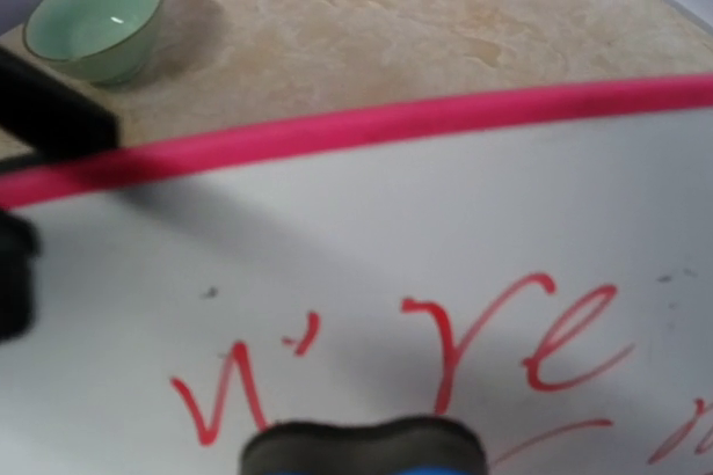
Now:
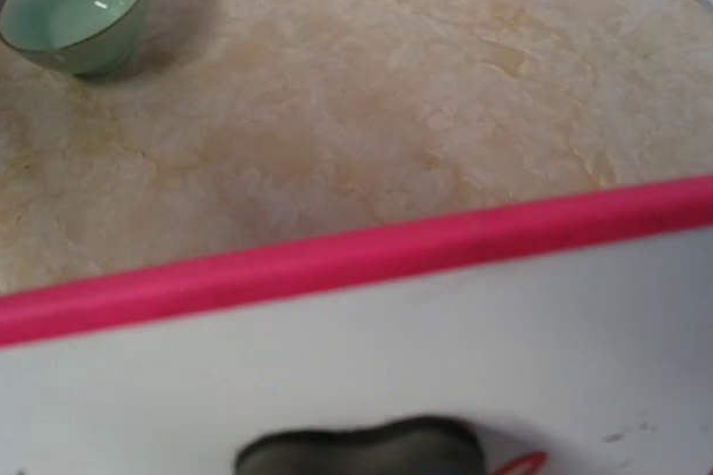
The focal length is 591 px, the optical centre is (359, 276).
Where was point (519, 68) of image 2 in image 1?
[498, 59]
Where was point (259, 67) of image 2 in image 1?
[265, 70]
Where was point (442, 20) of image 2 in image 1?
[426, 21]
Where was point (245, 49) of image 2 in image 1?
[250, 54]
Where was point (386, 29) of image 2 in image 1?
[377, 31]
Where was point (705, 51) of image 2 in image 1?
[662, 36]
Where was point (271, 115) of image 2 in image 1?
[280, 110]
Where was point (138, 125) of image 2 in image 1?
[158, 125]
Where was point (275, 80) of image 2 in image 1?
[280, 80]
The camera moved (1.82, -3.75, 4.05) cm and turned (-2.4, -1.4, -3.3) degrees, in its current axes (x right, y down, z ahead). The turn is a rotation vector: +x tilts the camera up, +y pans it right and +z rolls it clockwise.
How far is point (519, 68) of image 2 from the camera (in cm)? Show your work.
In image 1: (498, 59)
Lens distortion: too large to triangulate
Depth by eye ≈ 40.4 cm
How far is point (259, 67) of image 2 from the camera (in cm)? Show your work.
In image 1: (265, 70)
Lens distortion: too large to triangulate
Depth by eye ≈ 41.4 cm
